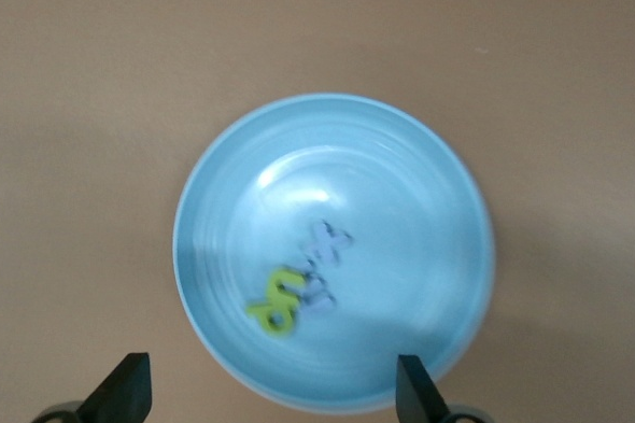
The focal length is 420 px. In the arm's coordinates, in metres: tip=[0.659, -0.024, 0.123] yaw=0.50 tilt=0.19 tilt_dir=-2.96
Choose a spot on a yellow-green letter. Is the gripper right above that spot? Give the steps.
Yellow-green letter: at (278, 302)
Going straight down, the gripper lands at: (315, 306)
Offset right in the image ≈ -0.025 m
Offset up in the image ≈ 0.002 m
Image right, in the arm's axes = (cos(yaw), sin(yaw)) = (cos(0.50), sin(0.50)) = (0.878, 0.479)
Image up, in the arm's axes = (-sin(yaw), cos(yaw)) = (-0.479, 0.878)
Move = offset right · image right + offset up · image up = -0.025 · (0.878, 0.479) + 0.002 · (-0.479, 0.878) = (-0.023, -0.010) m
Goal = tip + move = (0.659, -0.024) + (-0.023, -0.010) = (0.636, -0.034) m
Length of the move = √((-0.023)² + (-0.010)²) = 0.025 m
Lined up (within 0.02 m)? 0.025 ≥ 0.02, so no
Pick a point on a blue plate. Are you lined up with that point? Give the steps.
Blue plate: at (405, 171)
Going straight down, the gripper lands at: (315, 306)
Offset right in the image ≈ 0.060 m
Offset up in the image ≈ 0.088 m
Image right, in the arm's axes = (cos(yaw), sin(yaw)) = (cos(0.50), sin(0.50)) = (0.878, 0.479)
Image up, in the arm's axes = (-sin(yaw), cos(yaw)) = (-0.479, 0.878)
Move = offset right · image right + offset up · image up = 0.060 · (0.878, 0.479) + 0.088 · (-0.479, 0.878) = (0.011, 0.106) m
Goal = tip + move = (0.659, -0.024) + (0.011, 0.106) = (0.670, 0.082) m
Length of the move = √(0.011² + 0.106²) = 0.107 m
Lined up (within 0.02 m)? 0.107 ≥ 0.02, so no
